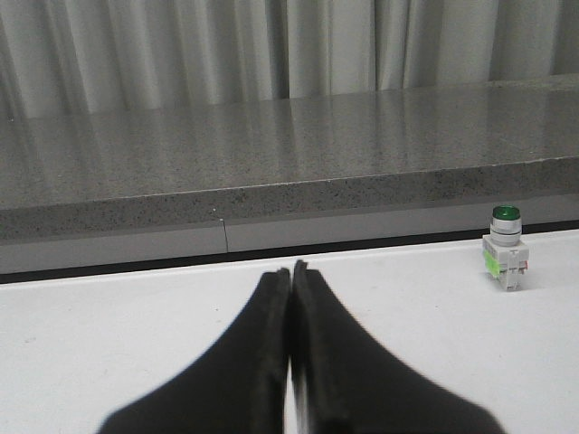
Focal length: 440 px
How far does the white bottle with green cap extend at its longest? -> approximately 8.3 cm
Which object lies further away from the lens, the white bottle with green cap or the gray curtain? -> the gray curtain
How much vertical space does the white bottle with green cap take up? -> approximately 8.0 cm
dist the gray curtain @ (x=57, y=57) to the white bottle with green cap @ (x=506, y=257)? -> approximately 103.5 cm
